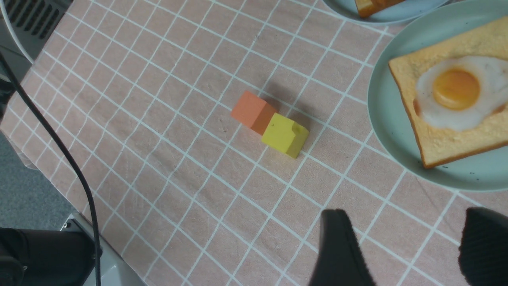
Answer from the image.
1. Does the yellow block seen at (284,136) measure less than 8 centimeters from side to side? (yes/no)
Yes
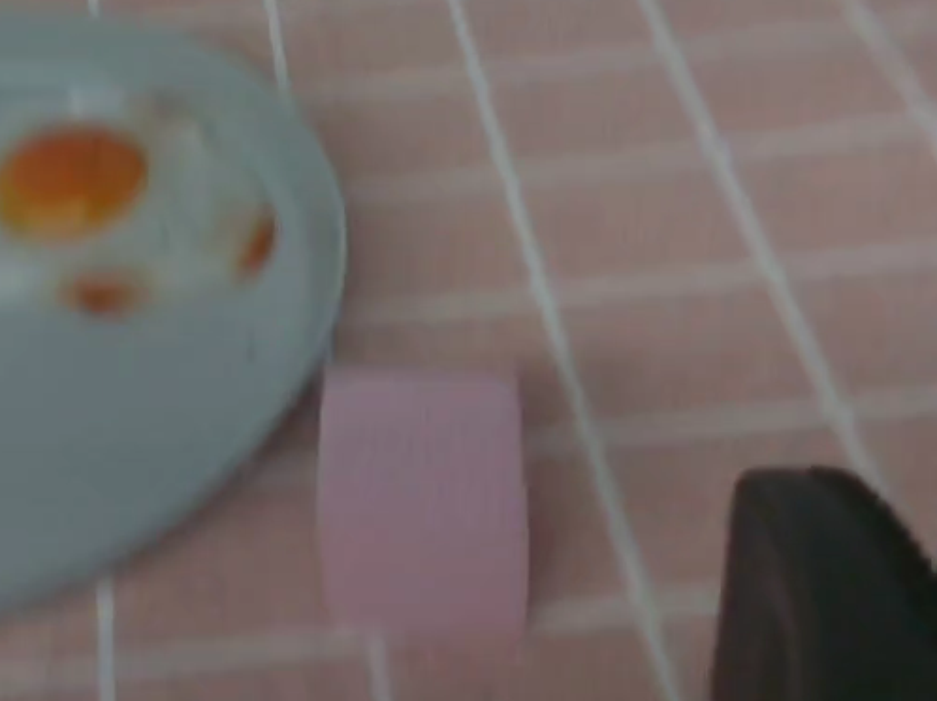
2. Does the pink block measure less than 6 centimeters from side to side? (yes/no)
Yes
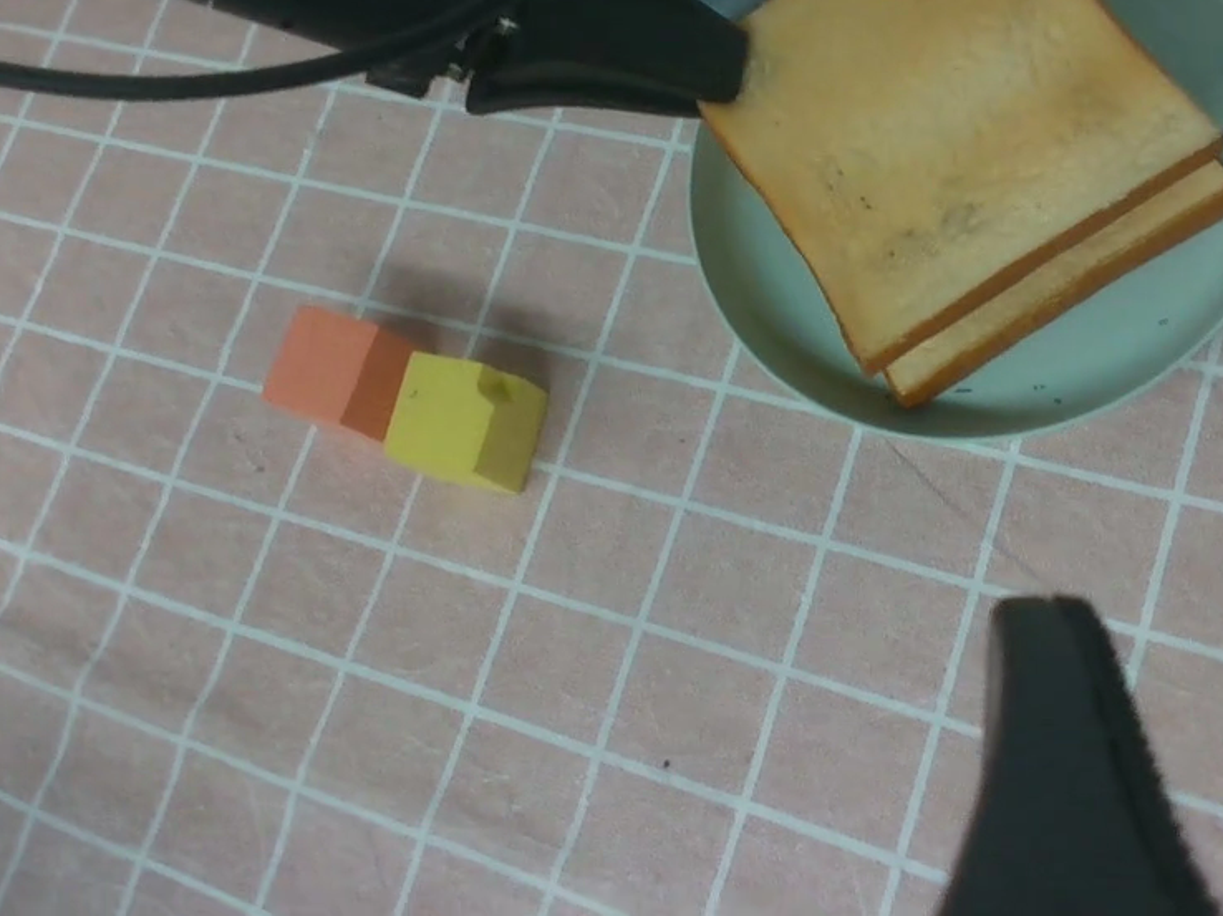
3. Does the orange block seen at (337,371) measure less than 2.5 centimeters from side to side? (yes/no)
No
